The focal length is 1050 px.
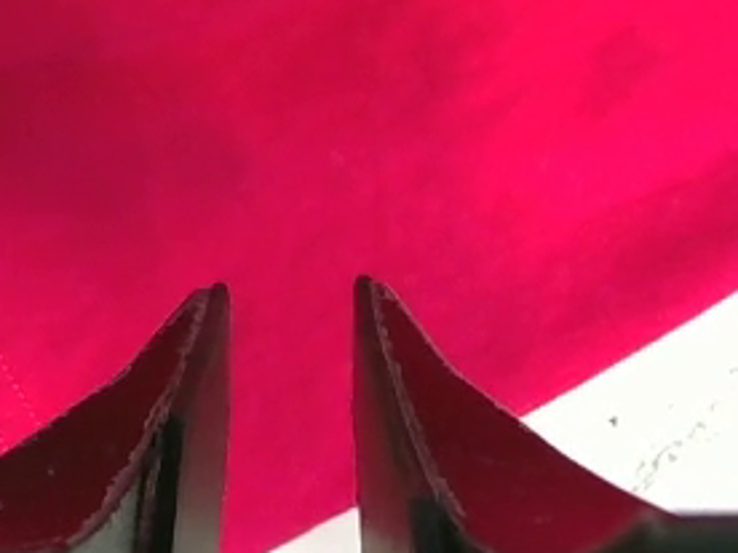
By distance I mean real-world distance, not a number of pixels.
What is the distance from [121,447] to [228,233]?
0.298ft

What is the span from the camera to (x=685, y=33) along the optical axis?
18.2cm

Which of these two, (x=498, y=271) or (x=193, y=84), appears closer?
(x=193, y=84)

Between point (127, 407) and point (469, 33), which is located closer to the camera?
point (127, 407)

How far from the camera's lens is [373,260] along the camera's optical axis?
7.40 inches

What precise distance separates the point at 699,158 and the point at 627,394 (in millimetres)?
69

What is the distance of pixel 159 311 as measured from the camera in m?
0.182

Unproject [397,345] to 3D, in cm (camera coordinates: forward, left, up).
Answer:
(11.7, -0.3, -0.7)

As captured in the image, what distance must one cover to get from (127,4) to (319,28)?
0.034 metres

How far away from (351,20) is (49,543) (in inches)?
4.47

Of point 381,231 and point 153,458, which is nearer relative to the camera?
point 153,458

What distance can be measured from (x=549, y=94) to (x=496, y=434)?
10.0cm

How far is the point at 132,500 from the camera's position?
7.6 centimetres

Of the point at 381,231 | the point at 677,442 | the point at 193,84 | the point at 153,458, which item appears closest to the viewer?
the point at 153,458

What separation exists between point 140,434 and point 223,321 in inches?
1.75

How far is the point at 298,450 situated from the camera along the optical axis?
0.205 metres

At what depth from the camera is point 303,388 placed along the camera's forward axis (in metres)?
0.199

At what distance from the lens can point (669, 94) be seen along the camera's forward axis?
18.7 centimetres

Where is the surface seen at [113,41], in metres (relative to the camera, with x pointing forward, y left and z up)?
(0.143, 0.036, 0.033)

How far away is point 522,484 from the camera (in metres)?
0.081

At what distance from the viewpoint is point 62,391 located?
0.183 m

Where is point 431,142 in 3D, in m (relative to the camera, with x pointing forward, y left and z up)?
(0.178, -0.011, 0.023)

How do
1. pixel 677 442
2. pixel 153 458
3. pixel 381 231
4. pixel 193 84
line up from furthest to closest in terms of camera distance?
pixel 677 442
pixel 381 231
pixel 193 84
pixel 153 458
